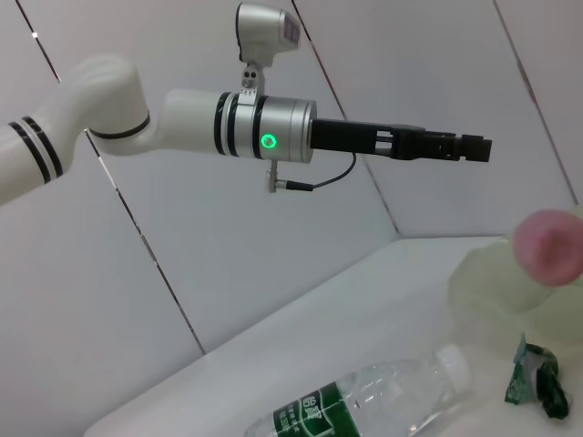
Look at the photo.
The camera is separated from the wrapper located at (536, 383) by 0.37 meters.
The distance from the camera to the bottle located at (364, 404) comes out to 0.40 meters.
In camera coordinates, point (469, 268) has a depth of 0.55 meters.
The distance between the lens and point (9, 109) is 0.79 meters.
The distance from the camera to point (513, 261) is 0.56 meters.
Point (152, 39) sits 0.86 meters from the camera.
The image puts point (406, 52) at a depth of 0.76 meters.
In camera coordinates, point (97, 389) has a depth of 0.84 meters.
